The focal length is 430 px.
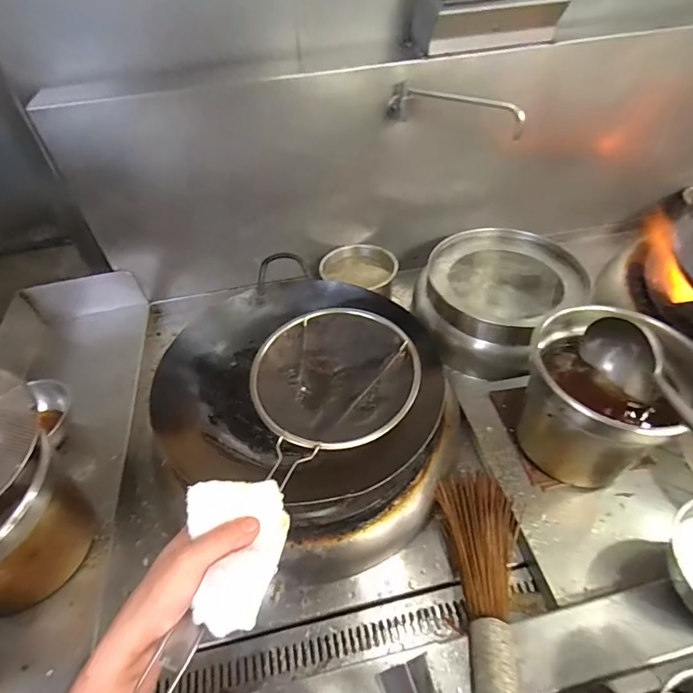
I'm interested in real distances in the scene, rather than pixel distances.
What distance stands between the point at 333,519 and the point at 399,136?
765 mm

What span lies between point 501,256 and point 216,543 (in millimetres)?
828

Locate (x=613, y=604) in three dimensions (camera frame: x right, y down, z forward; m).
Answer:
(0.353, 0.342, 0.572)

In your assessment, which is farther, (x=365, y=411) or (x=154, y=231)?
(x=154, y=231)

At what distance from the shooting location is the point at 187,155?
2.548 feet

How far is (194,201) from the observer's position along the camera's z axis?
2.857 ft

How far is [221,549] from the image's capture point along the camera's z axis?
0.339 m

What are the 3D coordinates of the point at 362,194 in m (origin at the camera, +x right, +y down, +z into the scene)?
(0.037, -0.346, 0.986)

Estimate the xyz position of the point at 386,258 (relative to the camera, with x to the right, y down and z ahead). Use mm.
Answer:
(94, -206, 1008)

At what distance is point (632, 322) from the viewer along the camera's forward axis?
0.602 m

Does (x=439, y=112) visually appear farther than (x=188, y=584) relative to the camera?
Yes

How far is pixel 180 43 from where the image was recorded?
0.988m

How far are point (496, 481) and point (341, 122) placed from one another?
2.405 feet

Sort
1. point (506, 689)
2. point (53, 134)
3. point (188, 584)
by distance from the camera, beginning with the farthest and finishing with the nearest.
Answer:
point (53, 134), point (506, 689), point (188, 584)

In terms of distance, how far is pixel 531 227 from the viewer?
113.1cm

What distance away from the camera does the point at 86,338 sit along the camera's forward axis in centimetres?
99.2

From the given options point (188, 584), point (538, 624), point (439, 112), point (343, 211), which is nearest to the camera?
point (188, 584)

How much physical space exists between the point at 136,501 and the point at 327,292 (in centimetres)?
49.5

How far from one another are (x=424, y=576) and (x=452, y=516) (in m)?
0.105

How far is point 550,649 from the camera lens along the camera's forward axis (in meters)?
0.549

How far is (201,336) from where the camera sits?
0.730 metres

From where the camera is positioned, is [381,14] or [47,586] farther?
[381,14]

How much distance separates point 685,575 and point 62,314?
4.020 feet
